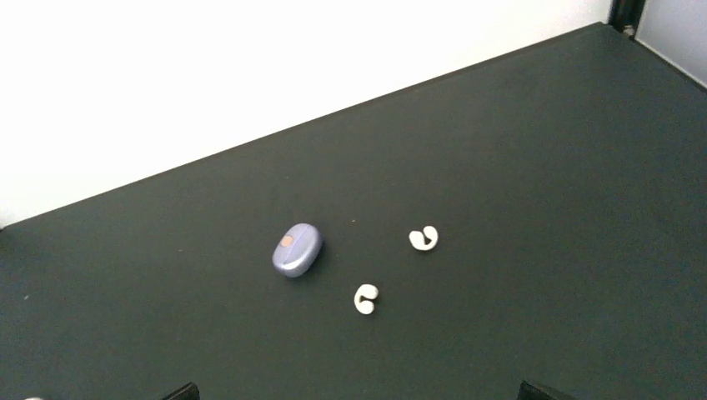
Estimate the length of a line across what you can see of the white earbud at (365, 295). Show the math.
True size ≈ 2.7 cm
Edge pixels: (361, 312), (369, 284)
Size in pixels = sqrt((369 - 361)^2 + (312 - 284)^2) = 29 px
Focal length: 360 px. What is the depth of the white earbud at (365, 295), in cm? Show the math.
Depth = focal length * true size / size in pixels = 360 * 2.7 / 29 = 33.5 cm
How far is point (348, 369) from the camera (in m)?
0.318
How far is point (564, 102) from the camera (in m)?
0.441
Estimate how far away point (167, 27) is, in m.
0.482
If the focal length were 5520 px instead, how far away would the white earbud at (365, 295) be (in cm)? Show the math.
Depth = focal length * true size / size in pixels = 5520 * 2.7 / 29 = 513.9 cm
